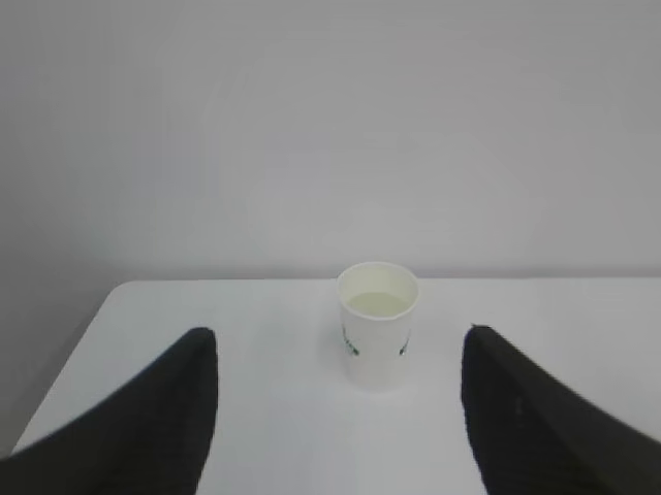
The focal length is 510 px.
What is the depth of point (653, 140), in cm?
56.8
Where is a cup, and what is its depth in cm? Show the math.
Pixel: (377, 291)
Edges: (375, 262), (389, 388)
Size in the image = sqrt((389 - 375)**2 + (388 - 262)**2) = 127 px
Real size ~ 12.6 cm
Depth = focal length * real size / size in the image = 510 * 12.6 / 127 = 50.6 cm
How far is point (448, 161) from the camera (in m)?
0.588
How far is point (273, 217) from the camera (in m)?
0.640
